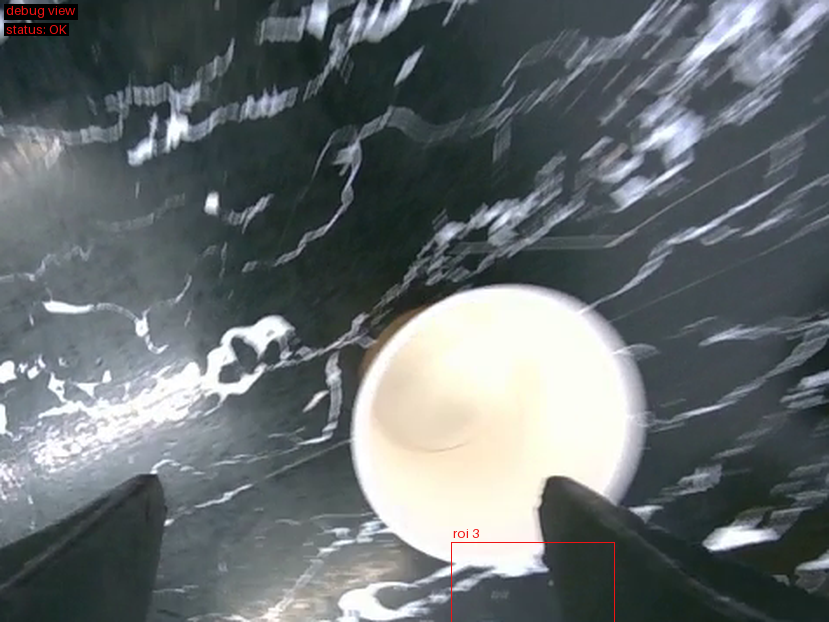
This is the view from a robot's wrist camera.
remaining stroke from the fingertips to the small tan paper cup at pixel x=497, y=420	106 mm
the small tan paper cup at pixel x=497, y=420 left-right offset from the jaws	Right: 63 mm
